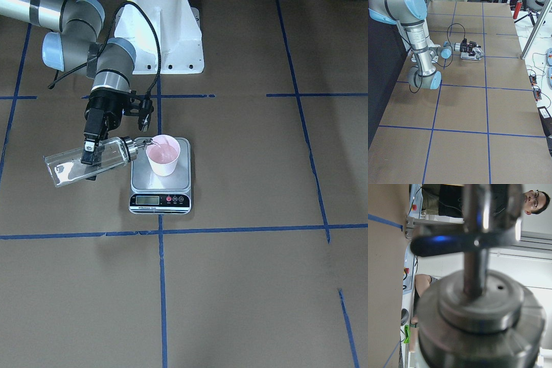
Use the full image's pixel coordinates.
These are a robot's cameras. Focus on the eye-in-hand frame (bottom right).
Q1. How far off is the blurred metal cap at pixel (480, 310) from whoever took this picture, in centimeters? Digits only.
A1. 11.4

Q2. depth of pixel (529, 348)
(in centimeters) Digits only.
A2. 10.7

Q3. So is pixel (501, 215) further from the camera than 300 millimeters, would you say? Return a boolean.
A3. False

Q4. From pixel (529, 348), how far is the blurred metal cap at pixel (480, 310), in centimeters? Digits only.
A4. 3.6

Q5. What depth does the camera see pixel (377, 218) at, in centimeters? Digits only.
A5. 35.8

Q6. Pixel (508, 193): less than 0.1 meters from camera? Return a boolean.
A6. False

